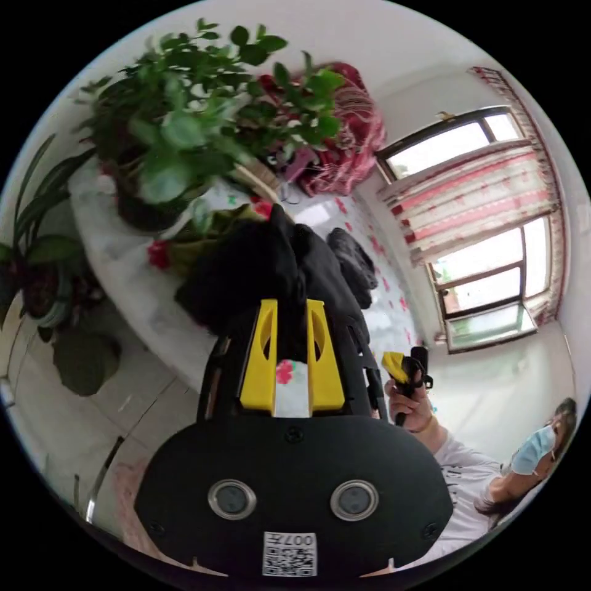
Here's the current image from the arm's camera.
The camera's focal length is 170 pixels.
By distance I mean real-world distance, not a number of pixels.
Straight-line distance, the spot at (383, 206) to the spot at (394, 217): 0.2 meters.
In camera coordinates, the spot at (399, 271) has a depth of 2.5 meters.
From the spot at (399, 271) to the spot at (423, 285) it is 0.5 meters.
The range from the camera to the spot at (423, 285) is 2.5 meters.
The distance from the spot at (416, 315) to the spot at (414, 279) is 0.8 meters.
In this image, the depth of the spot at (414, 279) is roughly 2.5 meters.
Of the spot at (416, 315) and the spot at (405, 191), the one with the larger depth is the spot at (416, 315).
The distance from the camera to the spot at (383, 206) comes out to 2.1 meters.
